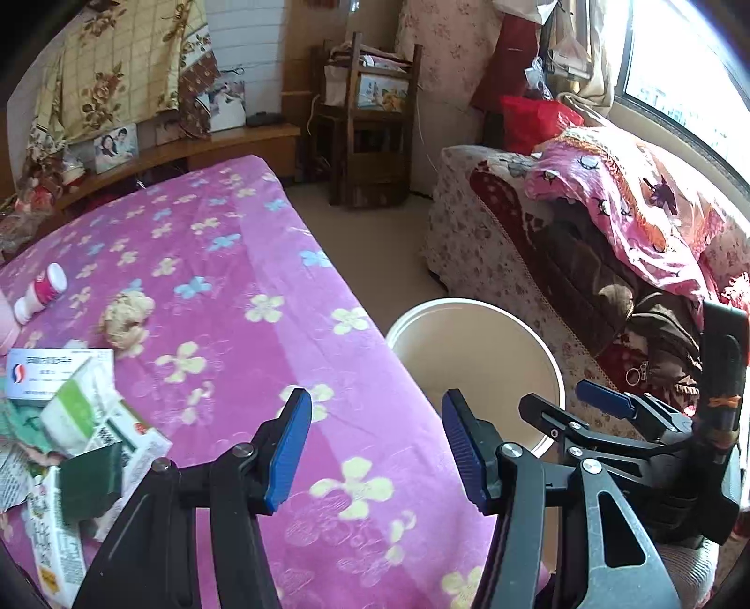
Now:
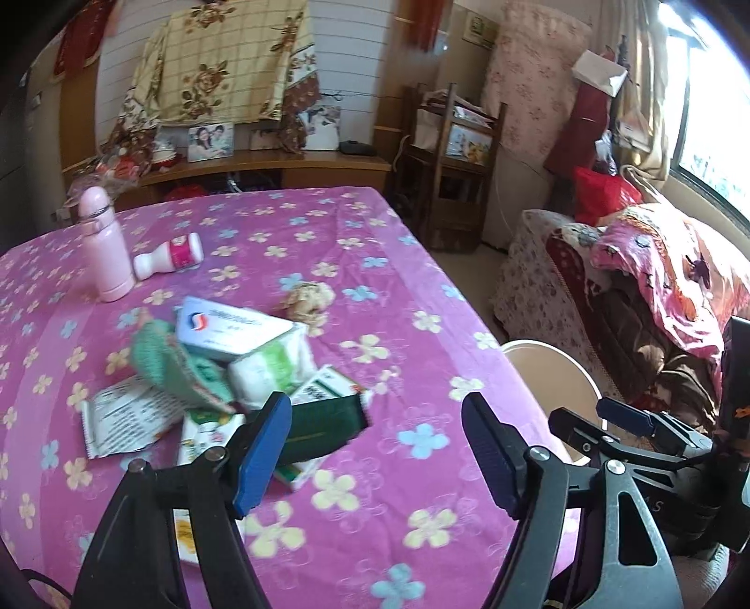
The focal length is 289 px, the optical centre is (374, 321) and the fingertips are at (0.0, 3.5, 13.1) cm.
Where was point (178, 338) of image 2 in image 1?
[6, 394]
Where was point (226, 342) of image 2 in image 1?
[40, 388]
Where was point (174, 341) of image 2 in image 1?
[5, 398]
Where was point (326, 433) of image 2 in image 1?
[91, 491]
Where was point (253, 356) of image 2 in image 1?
[54, 401]
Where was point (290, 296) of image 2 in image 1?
[102, 317]
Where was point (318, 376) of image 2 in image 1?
[110, 414]
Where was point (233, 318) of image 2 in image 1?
[44, 361]
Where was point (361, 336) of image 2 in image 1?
[180, 346]
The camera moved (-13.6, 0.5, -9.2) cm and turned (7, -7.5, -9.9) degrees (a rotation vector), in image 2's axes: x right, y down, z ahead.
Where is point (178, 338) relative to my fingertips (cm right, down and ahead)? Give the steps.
Same point in image 1: (6, 394)
Lens distortion: too large to triangulate
Estimated depth ~ 19.2 cm
Right of the camera ~ -15.7 cm
Down from the camera ~ 1.3 cm
From the fingertips = (right, down, depth) - fingertips = (-15.7, 1.3, 19.2) - (0.0, 3.5, 13.1) = (-15.7, -2.2, 6.1) cm
If I closed now, would that point be between the fingertips? no
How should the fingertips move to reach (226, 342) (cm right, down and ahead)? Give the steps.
Same point in image 1: (40, 388)
Lens distortion: too large to triangulate
Estimated depth ~ 22.1 cm
Right of the camera ~ -12.5 cm
Down from the camera ~ 1.7 cm
From the fingertips = (right, down, depth) - fingertips = (-12.5, 1.7, 22.1) - (0.0, 3.5, 13.1) = (-12.5, -1.8, 9.0) cm
If I closed now, would that point be between the fingertips? no
